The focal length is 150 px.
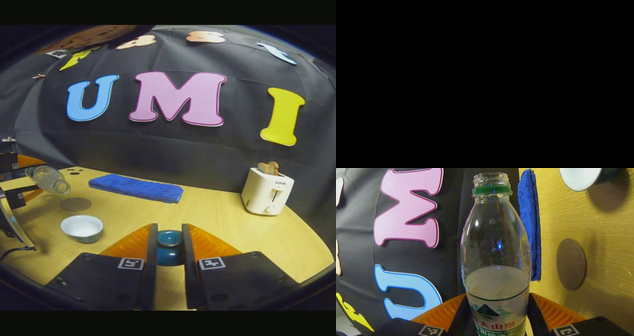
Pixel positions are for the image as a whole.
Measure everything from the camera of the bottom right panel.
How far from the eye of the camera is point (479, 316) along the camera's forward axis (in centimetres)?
11.3

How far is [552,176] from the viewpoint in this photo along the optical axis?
223 mm

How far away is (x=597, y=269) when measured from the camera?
124 millimetres

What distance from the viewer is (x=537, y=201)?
1.048 feet

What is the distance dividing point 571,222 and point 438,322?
0.209m

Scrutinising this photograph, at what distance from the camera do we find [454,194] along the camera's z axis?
48.2 cm

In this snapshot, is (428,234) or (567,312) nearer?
(567,312)

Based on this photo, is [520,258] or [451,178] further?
[451,178]

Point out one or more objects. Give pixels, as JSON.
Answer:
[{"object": "water bottle", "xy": [495, 263]}]

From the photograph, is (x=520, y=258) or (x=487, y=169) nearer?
(x=520, y=258)

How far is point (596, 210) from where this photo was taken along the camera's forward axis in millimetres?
116

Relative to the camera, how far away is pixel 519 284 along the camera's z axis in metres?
0.101

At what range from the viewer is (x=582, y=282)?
0.152 metres

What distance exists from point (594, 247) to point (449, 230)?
1.472 feet

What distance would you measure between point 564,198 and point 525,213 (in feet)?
0.697

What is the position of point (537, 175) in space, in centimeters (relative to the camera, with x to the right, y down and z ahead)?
(13.5, -22.5, 30.8)

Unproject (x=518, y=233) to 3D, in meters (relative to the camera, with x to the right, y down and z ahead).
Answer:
(0.023, -0.014, 0.098)

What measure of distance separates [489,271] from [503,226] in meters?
0.035
